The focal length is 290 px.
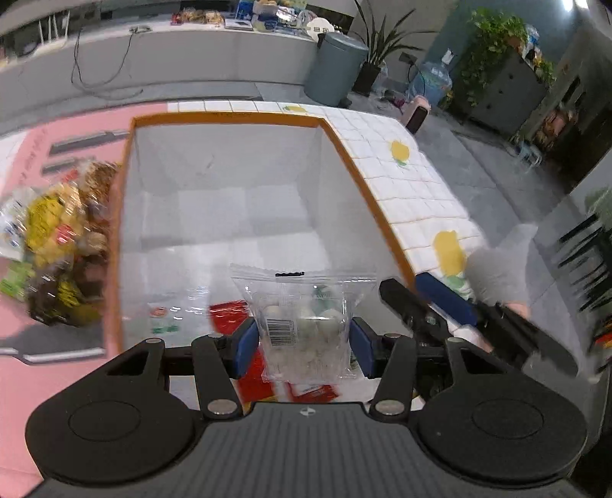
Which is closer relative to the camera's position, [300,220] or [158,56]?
[300,220]

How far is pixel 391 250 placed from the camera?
232mm

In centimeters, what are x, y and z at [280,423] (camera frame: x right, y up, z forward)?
(-0.6, -3.7, 5.7)

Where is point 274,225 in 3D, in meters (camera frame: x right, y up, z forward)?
(-0.039, 0.042, 0.343)

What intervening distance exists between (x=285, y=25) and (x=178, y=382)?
171.7cm

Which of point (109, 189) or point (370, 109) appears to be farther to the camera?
point (370, 109)

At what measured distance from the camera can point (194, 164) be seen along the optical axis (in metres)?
0.31

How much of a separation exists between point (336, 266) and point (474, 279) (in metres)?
0.23

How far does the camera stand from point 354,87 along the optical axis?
65.12 inches

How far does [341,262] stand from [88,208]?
0.28 meters

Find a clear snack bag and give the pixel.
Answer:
(304, 326)

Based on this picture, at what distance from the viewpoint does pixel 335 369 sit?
0.15m

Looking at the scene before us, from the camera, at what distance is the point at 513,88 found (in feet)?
6.04

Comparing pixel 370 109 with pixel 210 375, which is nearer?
pixel 210 375

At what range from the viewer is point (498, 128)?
236.6 cm

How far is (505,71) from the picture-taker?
1646 mm

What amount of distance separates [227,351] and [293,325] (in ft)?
0.14

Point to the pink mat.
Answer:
(23, 368)

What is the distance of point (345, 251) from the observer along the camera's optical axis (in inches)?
11.70
